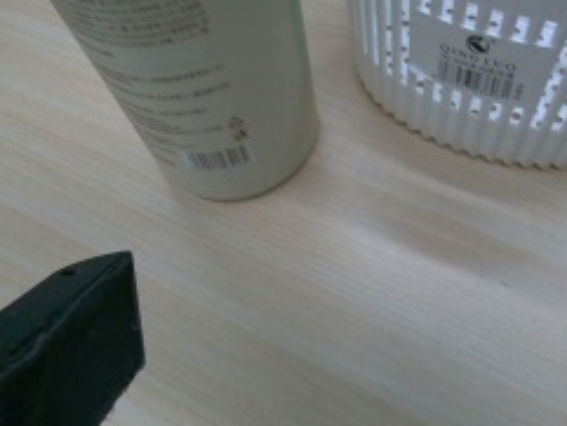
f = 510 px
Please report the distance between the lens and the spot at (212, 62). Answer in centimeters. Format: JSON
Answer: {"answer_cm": 16.4}
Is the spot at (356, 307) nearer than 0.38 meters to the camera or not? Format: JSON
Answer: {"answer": true}
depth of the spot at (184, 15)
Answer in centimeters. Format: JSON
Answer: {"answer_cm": 14.8}
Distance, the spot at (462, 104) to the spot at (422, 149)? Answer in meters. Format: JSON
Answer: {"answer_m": 0.038}
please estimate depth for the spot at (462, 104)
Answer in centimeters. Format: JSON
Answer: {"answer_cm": 19.5}
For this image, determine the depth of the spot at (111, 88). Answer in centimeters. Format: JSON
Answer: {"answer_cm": 18.5}
